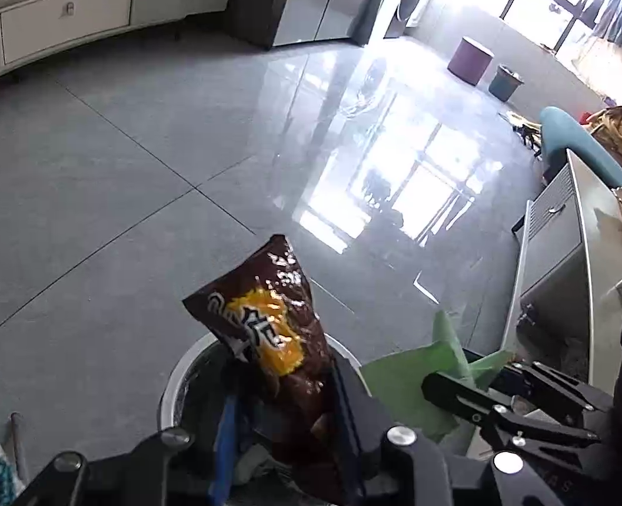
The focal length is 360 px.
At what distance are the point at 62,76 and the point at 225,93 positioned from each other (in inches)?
26.74

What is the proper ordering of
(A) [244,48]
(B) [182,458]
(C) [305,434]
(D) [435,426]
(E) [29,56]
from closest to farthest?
(B) [182,458] < (C) [305,434] < (D) [435,426] < (E) [29,56] < (A) [244,48]

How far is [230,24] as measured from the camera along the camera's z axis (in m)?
1.61

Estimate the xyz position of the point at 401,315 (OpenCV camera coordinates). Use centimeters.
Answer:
(22.0, 14.9, 85.1)

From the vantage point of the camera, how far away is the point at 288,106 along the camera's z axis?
130.8 cm

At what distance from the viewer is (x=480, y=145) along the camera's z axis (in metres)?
1.79

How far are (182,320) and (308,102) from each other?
3.487 ft

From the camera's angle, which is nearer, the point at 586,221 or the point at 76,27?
the point at 586,221

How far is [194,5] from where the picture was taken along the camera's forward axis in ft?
4.46

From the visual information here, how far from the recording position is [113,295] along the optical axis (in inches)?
25.13

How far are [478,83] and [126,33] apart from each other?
2946 mm

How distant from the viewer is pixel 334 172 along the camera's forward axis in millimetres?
1121

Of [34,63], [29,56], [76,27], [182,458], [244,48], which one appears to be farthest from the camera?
[244,48]

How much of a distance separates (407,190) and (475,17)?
9.607ft

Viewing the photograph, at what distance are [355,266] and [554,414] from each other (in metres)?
0.72

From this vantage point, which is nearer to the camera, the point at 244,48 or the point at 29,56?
the point at 29,56

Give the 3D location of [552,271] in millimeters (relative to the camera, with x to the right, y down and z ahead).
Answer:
(588, 35, 737)

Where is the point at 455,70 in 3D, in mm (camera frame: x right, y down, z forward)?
(1280, -1591, 2695)

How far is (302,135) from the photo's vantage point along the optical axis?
47.43 inches

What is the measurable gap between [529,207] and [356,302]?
869 mm

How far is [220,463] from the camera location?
7.0 centimetres

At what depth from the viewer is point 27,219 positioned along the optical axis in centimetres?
66.1

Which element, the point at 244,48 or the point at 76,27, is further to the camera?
the point at 244,48
